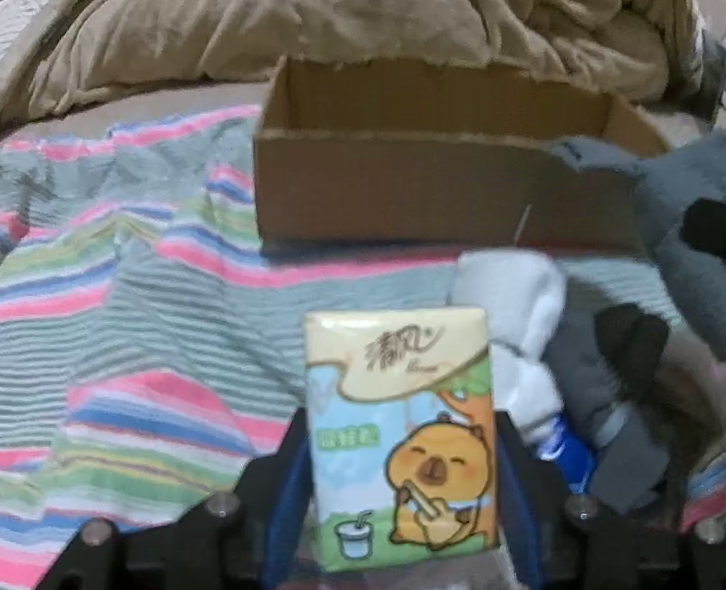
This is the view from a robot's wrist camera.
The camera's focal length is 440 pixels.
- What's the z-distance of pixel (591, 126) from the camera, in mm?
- roughly 300 millimeters
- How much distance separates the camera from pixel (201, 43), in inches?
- roughly 16.4 inches
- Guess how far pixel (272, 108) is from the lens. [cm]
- roughly 22.8 centimeters
